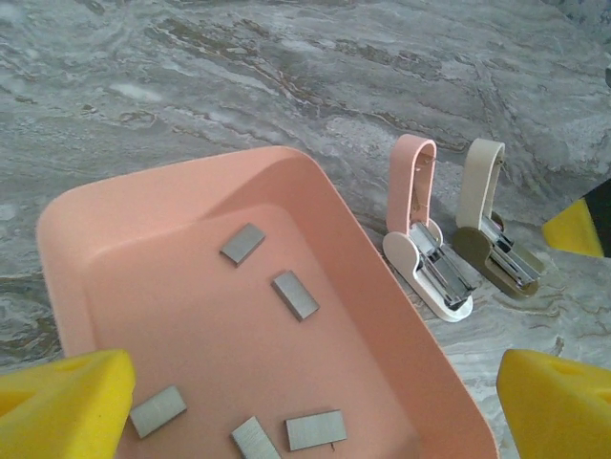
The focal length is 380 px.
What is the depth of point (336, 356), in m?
0.19
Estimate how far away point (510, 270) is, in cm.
24.2
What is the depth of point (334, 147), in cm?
27.9
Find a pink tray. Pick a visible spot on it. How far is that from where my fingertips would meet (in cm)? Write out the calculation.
Where the fingertips would meet: at (315, 371), depth: about 9.3 cm
Pink tray: at (140, 282), depth: about 18.4 cm
Ahead = object depth - fingertip depth = 18.4 - 9.3 = 9.1 cm
Right of the fingertips: about -8.5 cm
Down from the fingertips: about -0.9 cm
Distance = sqrt(ahead^2 + right^2 + down^2) = sqrt(9.1^2 + (-8.5)^2 + (-0.9)^2) = 12.5 cm
